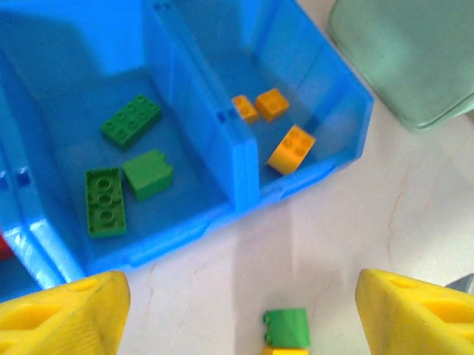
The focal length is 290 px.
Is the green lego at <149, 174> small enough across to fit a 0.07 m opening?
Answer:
yes
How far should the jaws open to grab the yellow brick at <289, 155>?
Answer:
approx. 0.030 m
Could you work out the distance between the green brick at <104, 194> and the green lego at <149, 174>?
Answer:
approx. 0.044 m
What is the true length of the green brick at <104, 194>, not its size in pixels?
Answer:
approx. 0.065 m
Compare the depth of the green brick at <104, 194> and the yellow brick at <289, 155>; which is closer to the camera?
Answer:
the green brick
